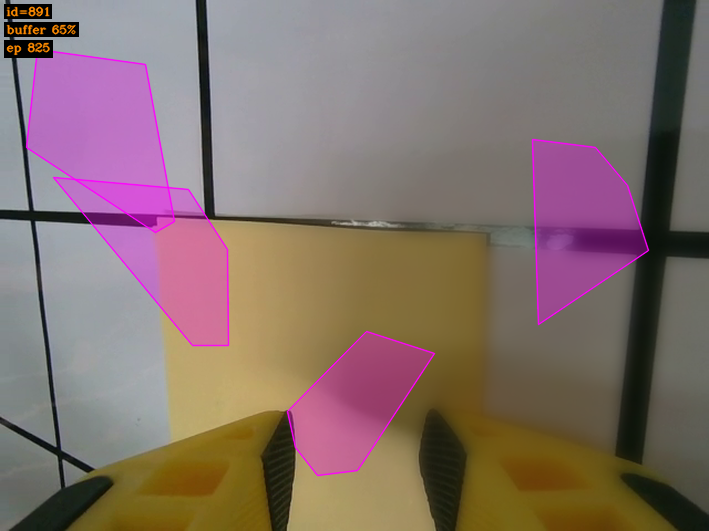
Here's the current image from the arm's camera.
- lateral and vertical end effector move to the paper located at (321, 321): Left by 1.0 centimeters, up by 1.5 centimeters.
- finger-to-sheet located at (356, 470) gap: 1.8 centimeters.
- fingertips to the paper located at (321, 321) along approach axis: 1.9 centimeters.
